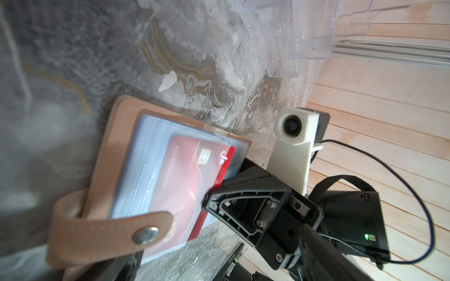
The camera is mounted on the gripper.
Poking the card holder at [114, 146] so it moves toward the image's vertical centre line: left or right side?
Options: left | right
left
If you ran np.flipud on the photo, which side would the card holder at [114, 146] appear on, left or right?
Options: right | left
left
